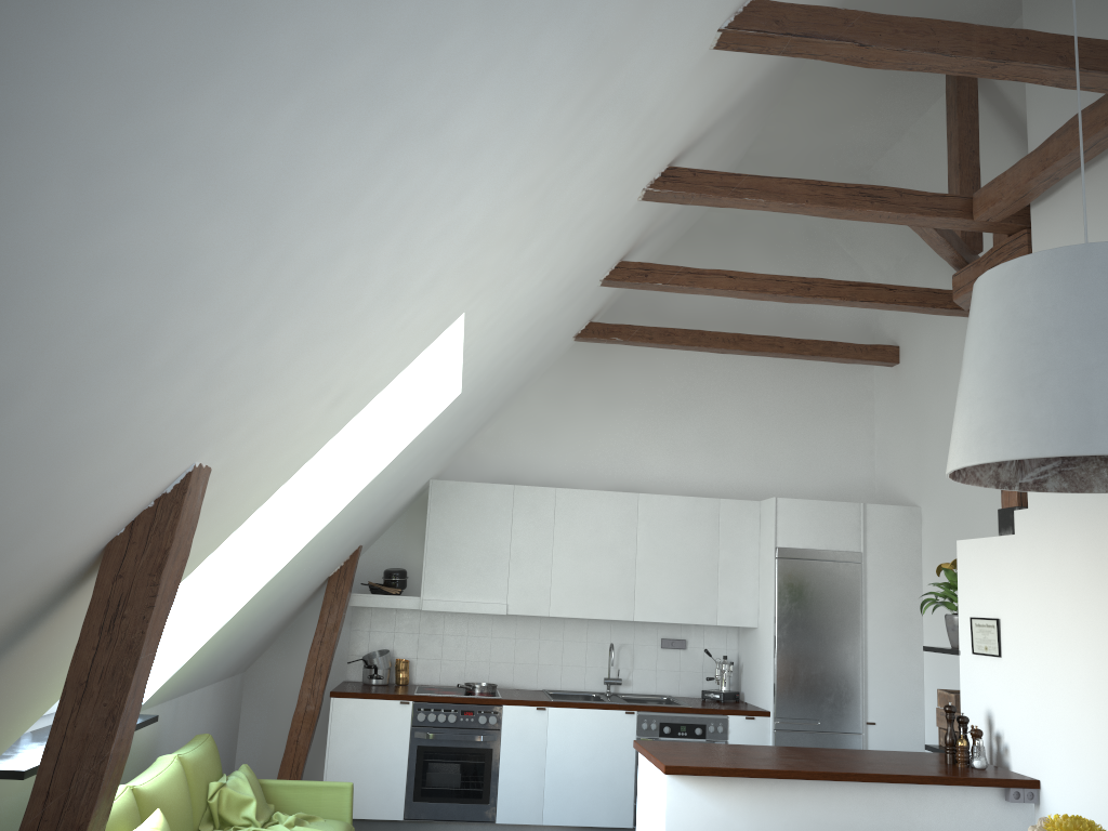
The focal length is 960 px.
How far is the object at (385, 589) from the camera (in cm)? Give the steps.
Endpoints: (367, 586), (403, 589)
Physical size ≈ 25.8 cm
Apparent size = √((403 − 367)² + (589 − 586)²) = 36 px
Depth = focal length × physical size / apparent size = 960 × 25.8 / 36 = 688.0 cm
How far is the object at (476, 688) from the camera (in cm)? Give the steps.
Endpoints: (456, 686), (497, 689)
Physical size ≈ 28.5 cm
Apparent size = √((497 − 456)² + (689 − 686)²) = 41 px
Depth = focal length × physical size / apparent size = 960 × 28.5 / 41 = 667.3 cm
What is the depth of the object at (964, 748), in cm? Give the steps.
Endpoints: (963, 724), (963, 767)
Physical size ≈ 20.1 cm
Apparent size = 767 − 724 = 43 px
Depth = focal length × physical size / apparent size = 960 × 20.1 / 43 = 448.7 cm
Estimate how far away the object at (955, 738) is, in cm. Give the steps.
Endpoints: (950, 702), (951, 764)
Physical size ≈ 29.3 cm
Apparent size = √((951 − 950)² + (764 − 702)²) = 62 px
Depth = focal length × physical size / apparent size = 960 × 29.3 / 62 = 453.7 cm
